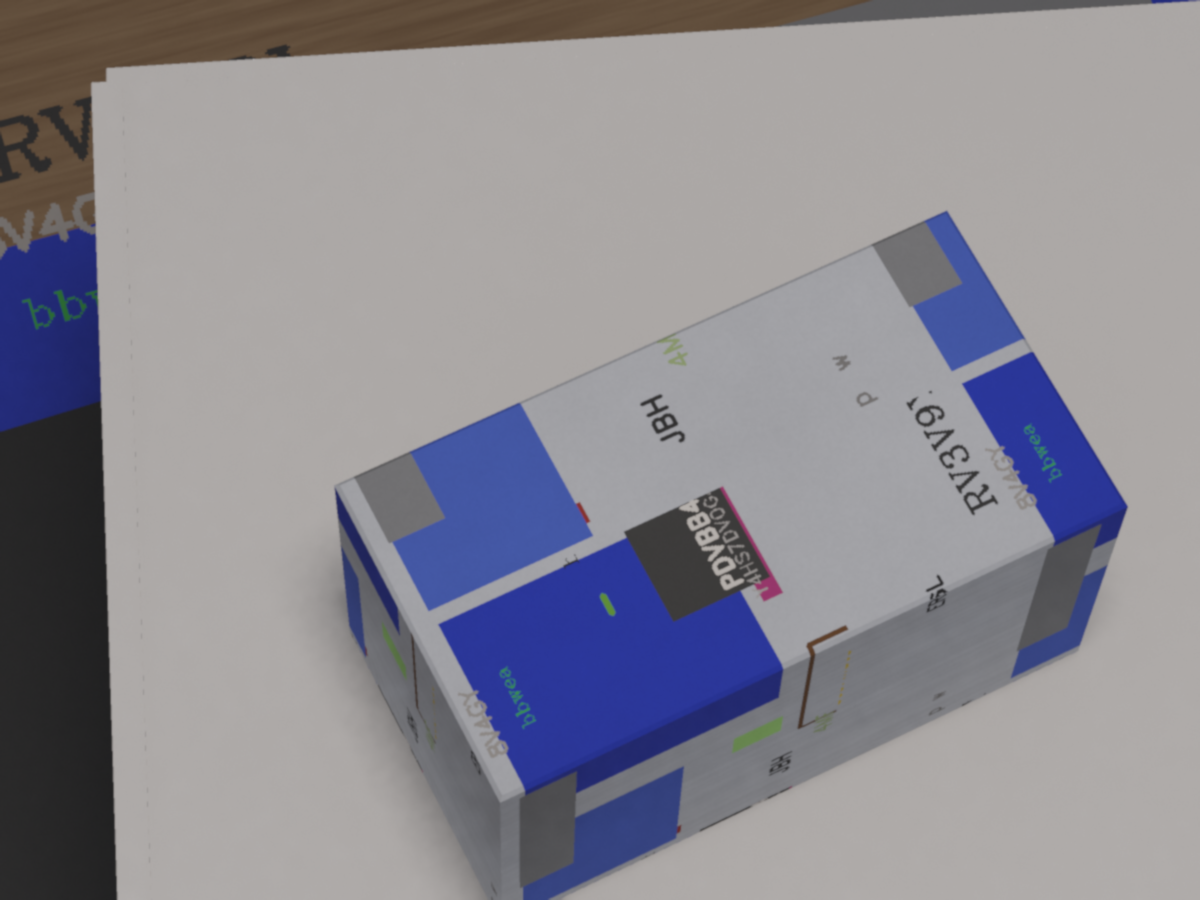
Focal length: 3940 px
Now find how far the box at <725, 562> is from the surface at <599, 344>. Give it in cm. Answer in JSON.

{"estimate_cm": 10.6}

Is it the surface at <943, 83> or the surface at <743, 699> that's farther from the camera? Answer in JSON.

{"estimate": "surface at <943, 83>"}

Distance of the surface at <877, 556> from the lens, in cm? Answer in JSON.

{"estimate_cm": 69.0}

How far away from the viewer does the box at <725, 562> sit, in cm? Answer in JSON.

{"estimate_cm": 68.9}

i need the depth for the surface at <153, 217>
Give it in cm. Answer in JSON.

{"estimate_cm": 79.5}

